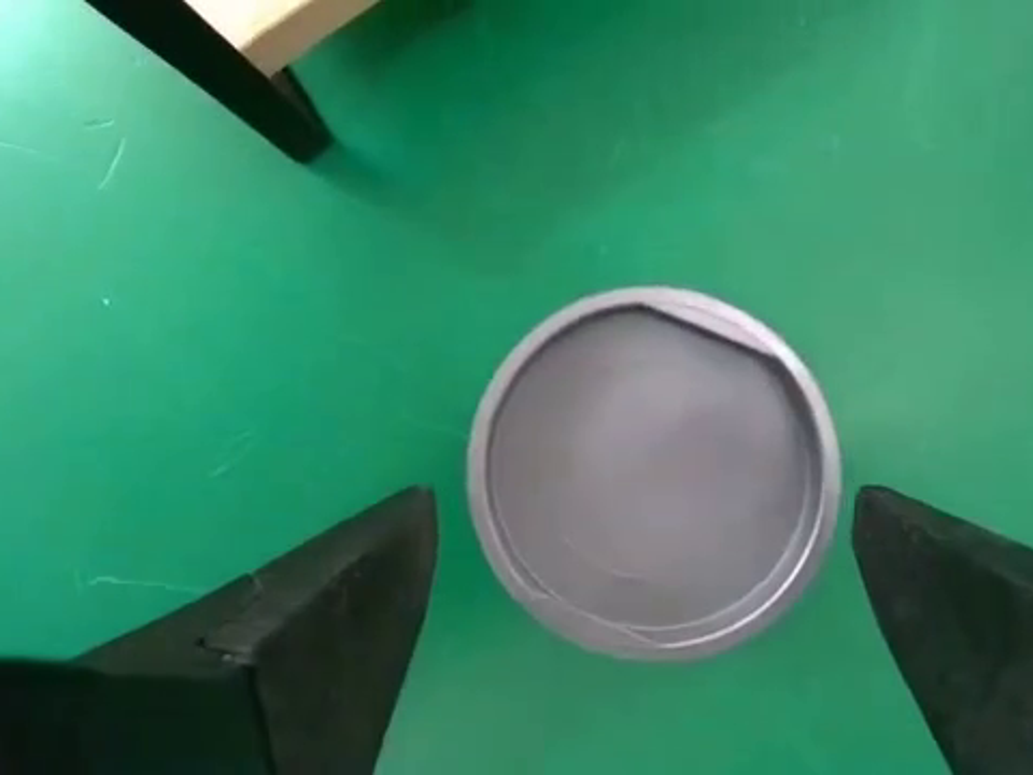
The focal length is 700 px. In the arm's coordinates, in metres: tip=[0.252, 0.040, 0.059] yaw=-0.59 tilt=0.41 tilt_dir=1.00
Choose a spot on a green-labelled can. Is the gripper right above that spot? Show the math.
Green-labelled can: at (657, 468)
Spot straight below the gripper: (643, 506)
Gap right in the picture ≈ 0.002 m
Gap up in the picture ≈ 0.007 m
Picture right, in the arm's axes = (cos(yaw), sin(yaw)) = (cos(-0.59), sin(-0.59)) = (0.831, -0.556)
Picture up, in the arm's axes = (-sin(yaw), cos(yaw)) = (0.556, 0.831)
Move = gap right · picture right + gap up · picture up = 0.002 · (0.831, -0.556) + 0.007 · (0.556, 0.831) = (0.006, 0.005) m
Goal = tip + move = (0.252, 0.040) + (0.006, 0.005) = (0.258, 0.045) m
Length of the move = √(0.006² + 0.005²) = 0.008 m
Lined up (within 0.02 m)? 0.008 < 0.02, so yes
